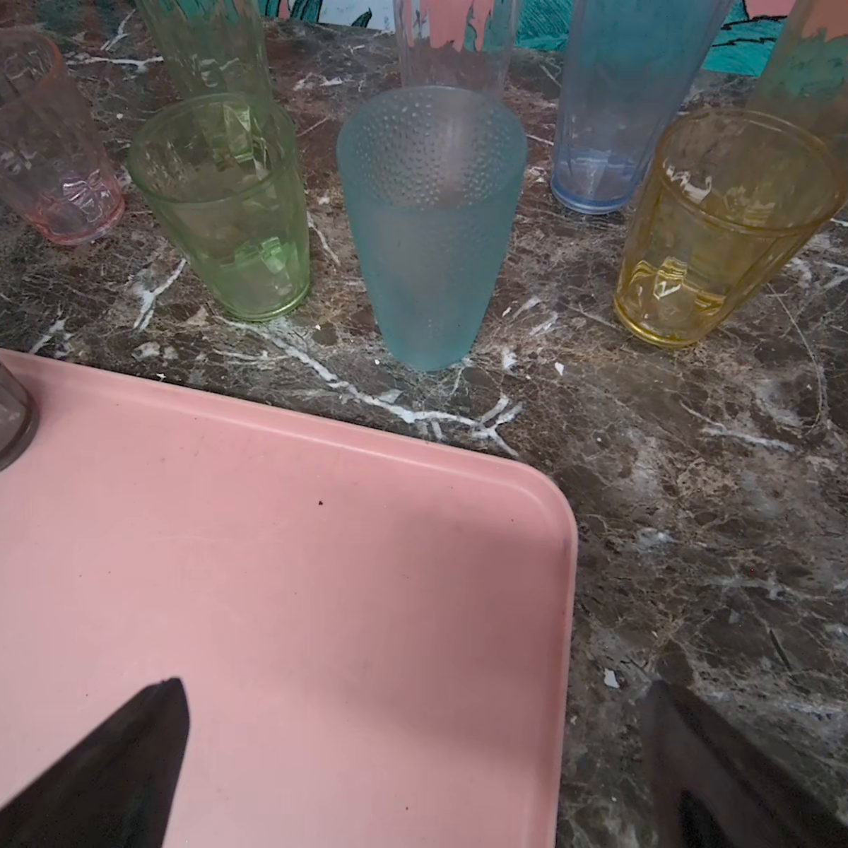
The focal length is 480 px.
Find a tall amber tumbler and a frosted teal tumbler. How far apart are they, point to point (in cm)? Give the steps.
Tall amber tumbler: at (687, 251), depth ≈ 22.9 cm
Frosted teal tumbler: at (432, 148), depth ≈ 22.6 cm
Gap across the image ≈ 13.0 cm
Depth gap = 22.9 − 22.6 = 0.3 cm
Straight-line distance = √(gap across the image² + depth gap²) = √(13.0² + 0.3²) = 13.0 cm
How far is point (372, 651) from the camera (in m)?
0.219
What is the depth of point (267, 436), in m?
0.267
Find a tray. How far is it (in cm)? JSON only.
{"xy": [328, 569], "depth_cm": 23.5}
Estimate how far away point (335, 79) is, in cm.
42.5
